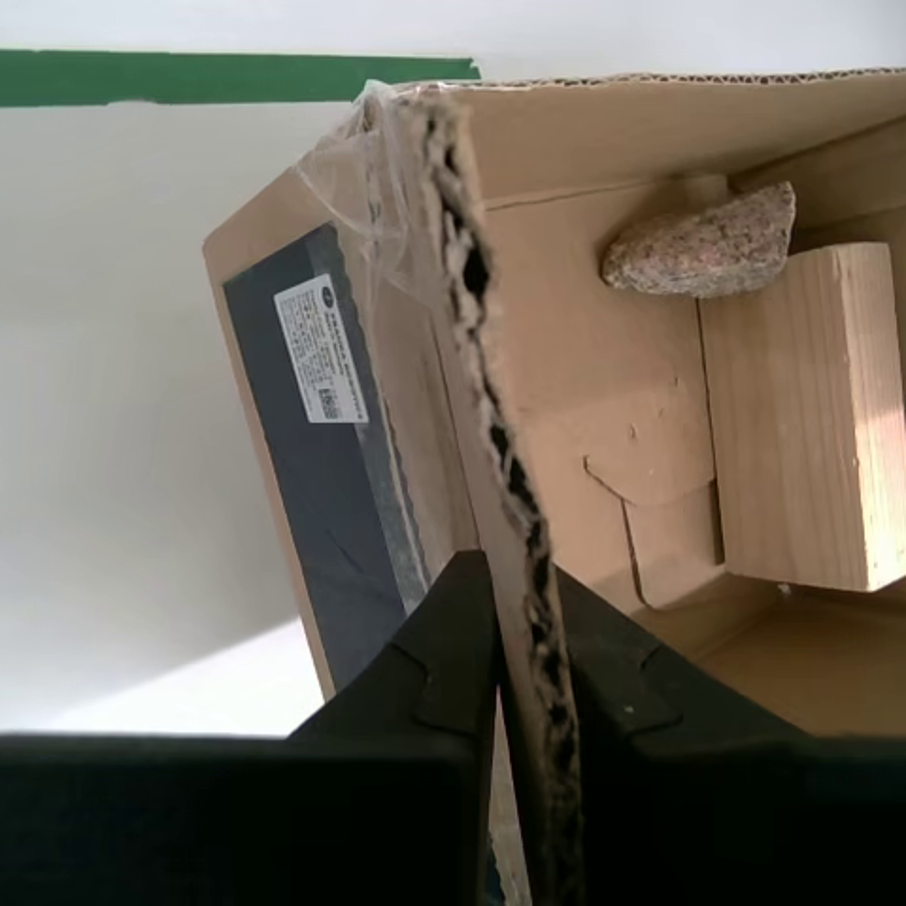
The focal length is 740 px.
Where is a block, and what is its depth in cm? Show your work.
Position in the image: (803, 372)
Edge pixels: (792, 257), (822, 586)
Size in the image = √((822 - 792)² + (586 - 257)²) = 330 px
True size ≈ 12.2 cm
Depth = focal length × true size / size in the image = 740 × 12.2 / 330 = 27.4 cm
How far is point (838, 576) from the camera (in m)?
0.27
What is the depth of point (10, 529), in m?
0.19
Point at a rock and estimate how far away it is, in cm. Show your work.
Position in the image: (727, 250)
Edge pixels: (606, 281), (791, 229)
Size in the image = √((791 - 606)² + (281 - 229)²) = 192 px
True size ≈ 6.6 cm
Depth = focal length × true size / size in the image = 740 × 6.6 / 192 = 25.4 cm
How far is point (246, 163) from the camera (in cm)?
21.3
